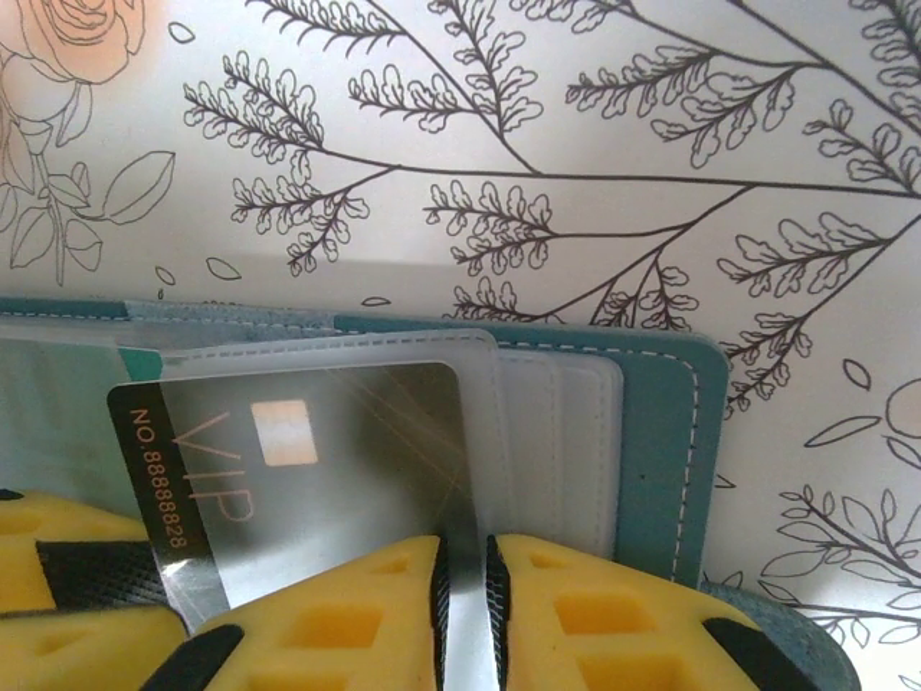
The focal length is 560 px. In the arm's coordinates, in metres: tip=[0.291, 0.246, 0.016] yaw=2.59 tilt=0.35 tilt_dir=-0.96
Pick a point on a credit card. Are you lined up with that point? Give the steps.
Credit card: at (333, 461)
Going straight down, the gripper lands at: (471, 559)
Gap right in the image ~ -0.020 m
Gap up in the image ~ 0.019 m
Image right, in the arm's axes = (cos(yaw), sin(yaw)) = (cos(2.59), sin(2.59)) = (-0.852, 0.524)
Image up, in the arm's axes = (-sin(yaw), cos(yaw)) = (-0.524, -0.852)
Move = gap right * image right + gap up * image up = -0.020 * (-0.852, 0.524) + 0.019 * (-0.524, -0.852) = (0.007, -0.027) m
Goal = tip + move = (0.291, 0.246) + (0.007, -0.027) = (0.298, 0.219) m
Distance to move = sqrt(0.007**2 + (-0.027)**2) = 0.028 m
Lined up (within 0.02 m)? 0.028 >= 0.02, so no
